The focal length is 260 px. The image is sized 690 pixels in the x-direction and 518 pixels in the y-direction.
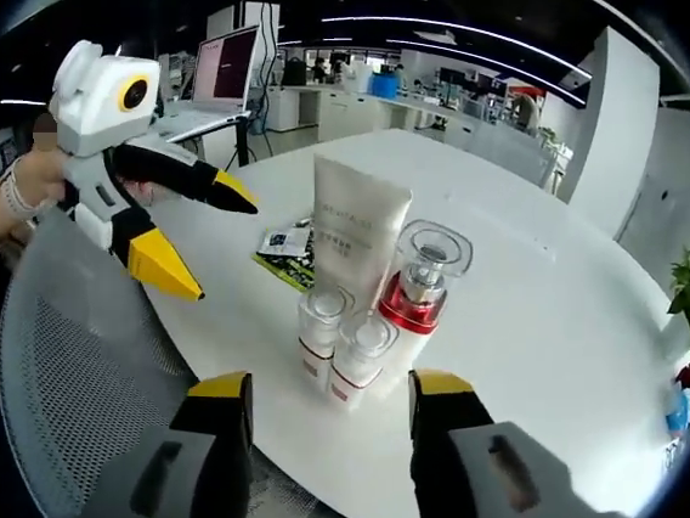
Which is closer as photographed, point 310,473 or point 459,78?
point 310,473

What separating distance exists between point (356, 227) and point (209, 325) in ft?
0.693

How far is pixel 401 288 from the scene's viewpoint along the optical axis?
13.9 cm

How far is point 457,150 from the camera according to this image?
3.035 ft

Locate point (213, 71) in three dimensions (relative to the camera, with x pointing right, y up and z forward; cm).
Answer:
(-36.5, 53.7, 51.0)

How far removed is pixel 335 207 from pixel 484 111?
344.7 cm

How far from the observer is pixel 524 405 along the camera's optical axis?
0.652 feet

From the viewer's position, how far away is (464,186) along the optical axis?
2.034ft

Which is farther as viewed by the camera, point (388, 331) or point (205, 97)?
point (205, 97)

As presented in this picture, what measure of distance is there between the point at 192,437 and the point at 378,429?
0.183 m

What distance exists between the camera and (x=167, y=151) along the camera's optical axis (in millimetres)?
150

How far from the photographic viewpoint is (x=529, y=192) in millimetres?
702

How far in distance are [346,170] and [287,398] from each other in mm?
195

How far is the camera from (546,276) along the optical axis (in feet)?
1.217

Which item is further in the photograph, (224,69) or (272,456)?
(224,69)

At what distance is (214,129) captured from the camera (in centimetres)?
46.8

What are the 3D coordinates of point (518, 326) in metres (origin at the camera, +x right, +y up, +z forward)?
(0.238, -0.091, 0.284)

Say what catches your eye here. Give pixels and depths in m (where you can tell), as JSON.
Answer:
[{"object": "round white tabletop", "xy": [553, 321]}, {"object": "white tube", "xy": [356, 238], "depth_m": 0.141}, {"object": "grey mesh chair", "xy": [79, 370]}, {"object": "sachet", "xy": [288, 246], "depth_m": 0.354}]
